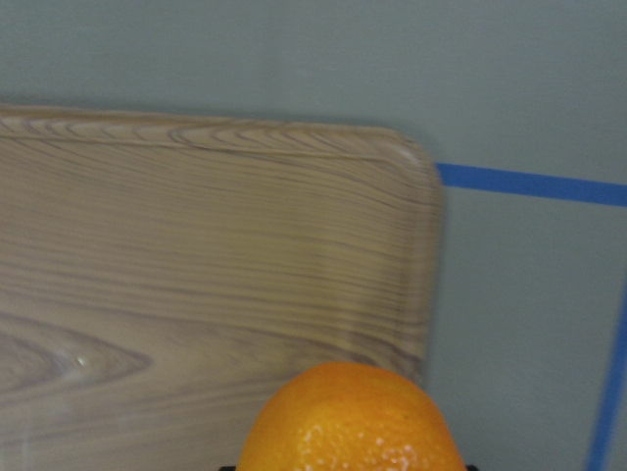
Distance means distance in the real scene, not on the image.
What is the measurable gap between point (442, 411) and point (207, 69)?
0.209 metres

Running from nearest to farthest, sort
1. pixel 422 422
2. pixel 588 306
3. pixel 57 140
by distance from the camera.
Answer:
pixel 422 422 < pixel 57 140 < pixel 588 306

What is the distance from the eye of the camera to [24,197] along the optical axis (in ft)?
0.681

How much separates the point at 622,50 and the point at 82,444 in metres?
0.324

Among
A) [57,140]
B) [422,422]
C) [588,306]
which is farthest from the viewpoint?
[588,306]

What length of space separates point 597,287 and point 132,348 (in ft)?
0.768

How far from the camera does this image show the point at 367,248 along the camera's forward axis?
21.7 cm

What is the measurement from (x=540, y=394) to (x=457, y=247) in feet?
0.305

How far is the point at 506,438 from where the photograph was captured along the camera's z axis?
0.245 metres

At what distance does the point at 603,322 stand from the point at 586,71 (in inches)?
4.99

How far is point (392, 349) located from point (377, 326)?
1.5 centimetres

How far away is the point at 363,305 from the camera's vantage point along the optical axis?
0.220 metres

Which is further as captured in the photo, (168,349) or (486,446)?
(486,446)

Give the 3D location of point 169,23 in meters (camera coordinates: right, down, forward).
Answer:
(-0.067, -0.100, 0.212)

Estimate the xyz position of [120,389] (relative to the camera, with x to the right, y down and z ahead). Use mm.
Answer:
(-93, 72, 219)

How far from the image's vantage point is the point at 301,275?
8.46 inches

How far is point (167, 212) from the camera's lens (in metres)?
0.210

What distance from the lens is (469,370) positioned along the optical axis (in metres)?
0.240

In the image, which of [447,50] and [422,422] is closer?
[422,422]

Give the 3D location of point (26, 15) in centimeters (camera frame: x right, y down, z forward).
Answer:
(-13.3, -10.3, 21.0)

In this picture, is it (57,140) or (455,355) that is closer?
(57,140)

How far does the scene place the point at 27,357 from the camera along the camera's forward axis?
216mm

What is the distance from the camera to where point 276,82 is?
21.7cm
